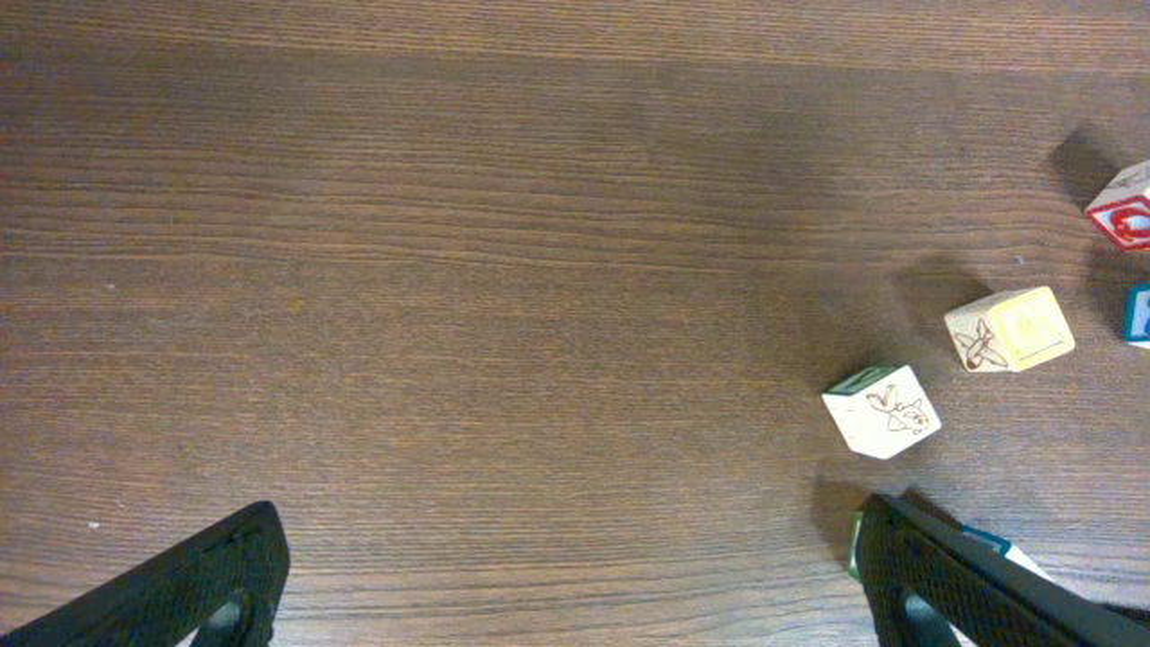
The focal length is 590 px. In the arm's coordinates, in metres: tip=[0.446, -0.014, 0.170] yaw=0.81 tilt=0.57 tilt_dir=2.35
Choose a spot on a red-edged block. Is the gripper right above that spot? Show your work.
Red-edged block: at (1120, 207)
Spot straight below the gripper: (564, 440)
Offset right in the image ≈ 0.262 m
Offset up in the image ≈ 0.112 m
Image right, in the arm's axes = (cos(yaw), sin(yaw)) = (cos(0.81), sin(0.81)) = (0.689, 0.724)
Image up, in the arm's axes = (-sin(yaw), cos(yaw)) = (-0.724, 0.689)
Move = offset right * image right + offset up * image up = 0.262 * (0.689, 0.724) + 0.112 * (-0.724, 0.689) = (0.099, 0.267) m
Goal = tip + move = (0.446, -0.014) + (0.099, 0.267) = (0.545, 0.253) m
Distance to move = sqrt(0.099^2 + 0.267^2) = 0.285 m
Lined up (within 0.02 m)? 0.285 >= 0.02, so no
